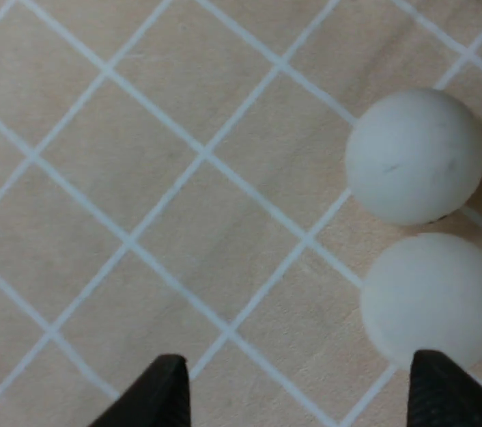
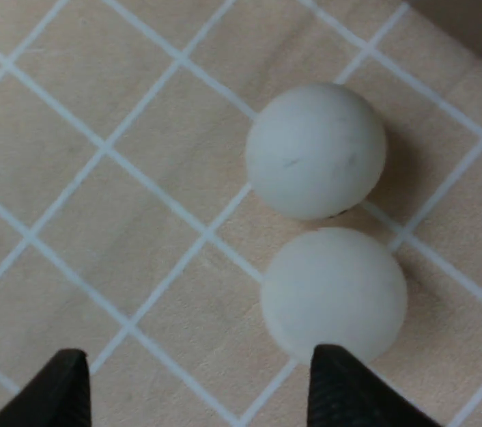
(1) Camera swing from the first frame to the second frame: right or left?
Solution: right
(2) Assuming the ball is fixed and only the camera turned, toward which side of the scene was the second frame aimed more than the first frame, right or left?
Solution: right
